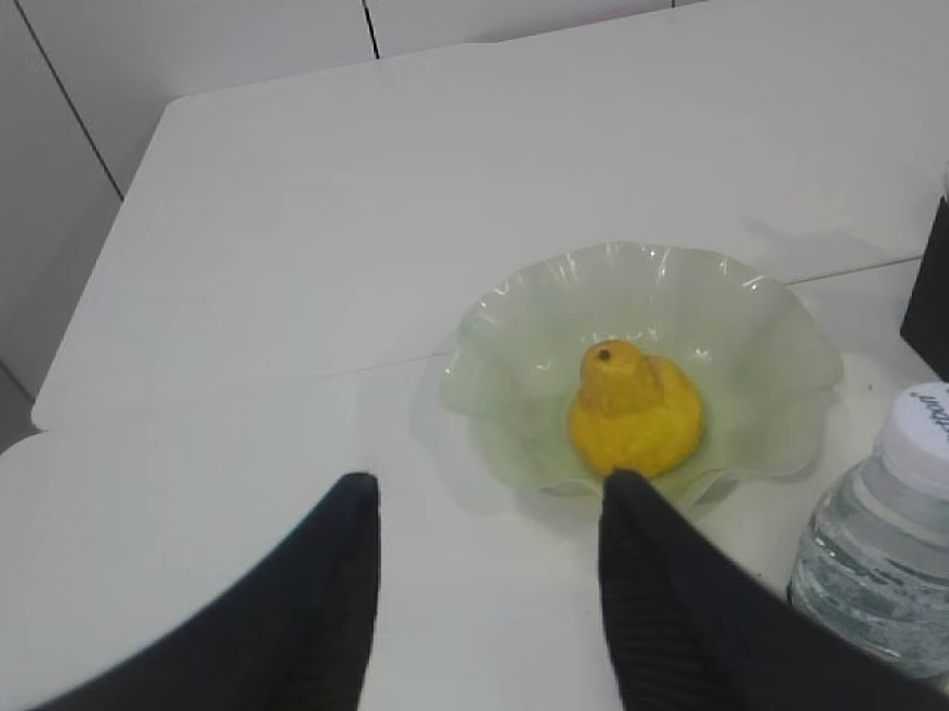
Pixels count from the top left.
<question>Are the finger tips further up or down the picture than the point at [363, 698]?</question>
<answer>up</answer>
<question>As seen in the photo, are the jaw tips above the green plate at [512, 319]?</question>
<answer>no</answer>
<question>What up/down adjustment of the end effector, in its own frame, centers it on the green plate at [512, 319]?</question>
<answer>down by 3.6 inches</answer>
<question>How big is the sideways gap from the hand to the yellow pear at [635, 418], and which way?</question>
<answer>right by 3.1 inches</answer>
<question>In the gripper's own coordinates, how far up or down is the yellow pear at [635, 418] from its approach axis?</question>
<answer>down by 4.2 inches</answer>
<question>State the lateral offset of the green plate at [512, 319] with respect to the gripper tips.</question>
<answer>right by 0.8 inches</answer>
